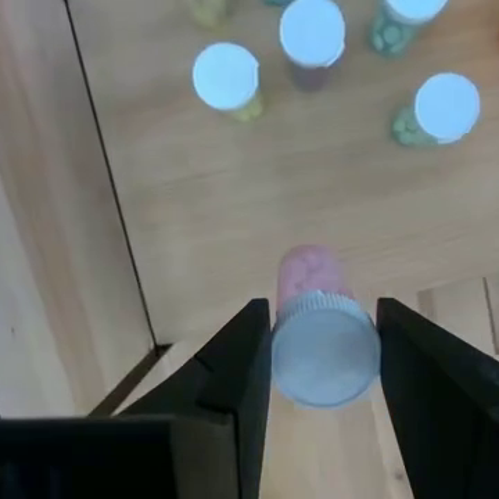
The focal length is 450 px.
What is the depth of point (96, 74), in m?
0.242
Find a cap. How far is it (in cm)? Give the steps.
Pixel: (225, 68)
Edge pixels: (225, 43), (225, 110)
Apparent size = 110 - 43 = 67 px
Real size ≈ 2.6 cm
Depth = focal length · real size / apparent size = 450 · 2.6 / 67 = 17.5 cm
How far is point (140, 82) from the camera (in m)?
0.243
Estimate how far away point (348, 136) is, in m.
0.243
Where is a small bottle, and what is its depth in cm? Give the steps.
Pixel: (313, 25)
Edge pixels: (282, 45), (344, 45)
Apparent size = 344 - 282 = 62 px
Real size ≈ 2.5 cm
Depth = focal length · real size / apparent size = 450 · 2.5 / 62 = 18.1 cm
